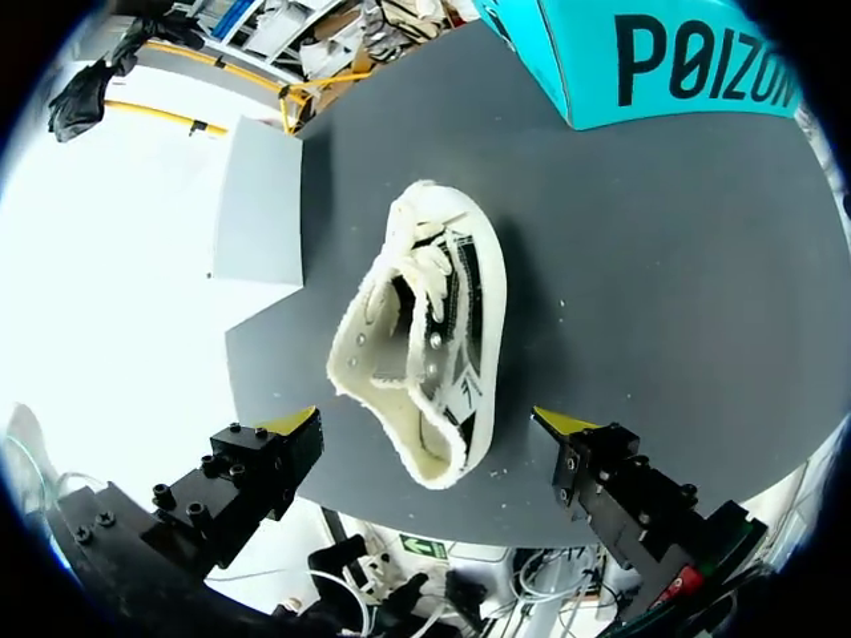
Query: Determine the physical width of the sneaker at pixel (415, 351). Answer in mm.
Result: Roughly 123 mm
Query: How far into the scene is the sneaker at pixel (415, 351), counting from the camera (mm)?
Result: Roughly 159 mm
